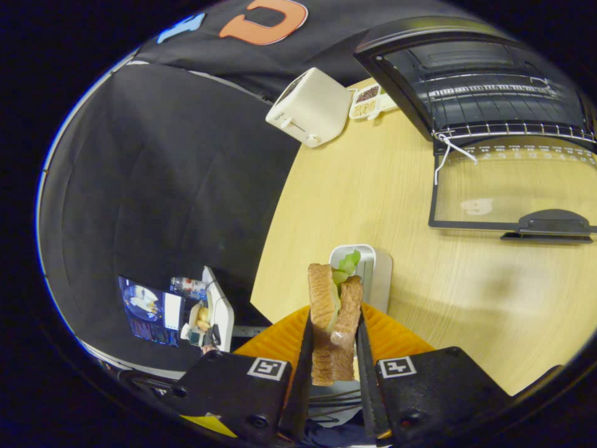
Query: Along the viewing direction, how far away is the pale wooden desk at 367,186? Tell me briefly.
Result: 30.6 cm or so.
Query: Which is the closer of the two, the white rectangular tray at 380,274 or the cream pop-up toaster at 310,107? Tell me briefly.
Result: The white rectangular tray.
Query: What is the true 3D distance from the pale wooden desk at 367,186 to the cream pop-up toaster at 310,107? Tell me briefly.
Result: Estimated: 21.8 cm.
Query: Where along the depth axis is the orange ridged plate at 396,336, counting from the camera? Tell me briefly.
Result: 8.0 cm.
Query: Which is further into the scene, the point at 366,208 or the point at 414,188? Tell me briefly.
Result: the point at 366,208
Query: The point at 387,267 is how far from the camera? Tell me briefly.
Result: Estimated at 20.9 cm.
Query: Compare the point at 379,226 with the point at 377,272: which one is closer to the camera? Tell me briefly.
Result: The point at 377,272 is closer to the camera.
